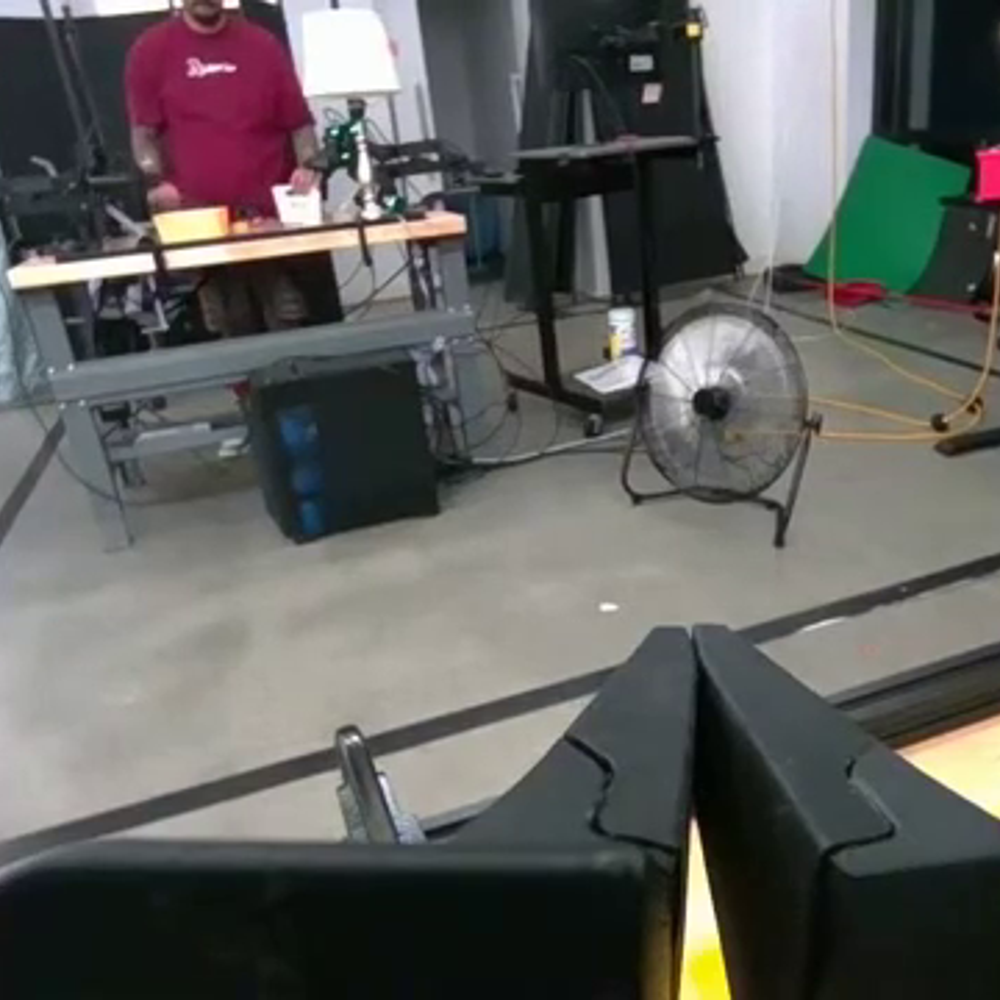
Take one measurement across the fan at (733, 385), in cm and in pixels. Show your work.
Physical size ≈ 52.4 cm
Endpoints: (700, 502), (756, 310)
Size in pixels = sqrt((756 - 700)^2 + (502 - 310)^2) = 200 px
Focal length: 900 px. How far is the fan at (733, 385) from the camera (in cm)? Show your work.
Depth = focal length * physical size / size in pixels = 900 * 52.4 / 200 = 235.8 cm
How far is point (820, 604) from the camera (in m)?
2.008
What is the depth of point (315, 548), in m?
2.502
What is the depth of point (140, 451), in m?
2.715
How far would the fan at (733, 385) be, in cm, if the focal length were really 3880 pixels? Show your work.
Depth = focal length * physical size / size in pixels = 3880 * 52.4 / 200 = 1016.6 cm
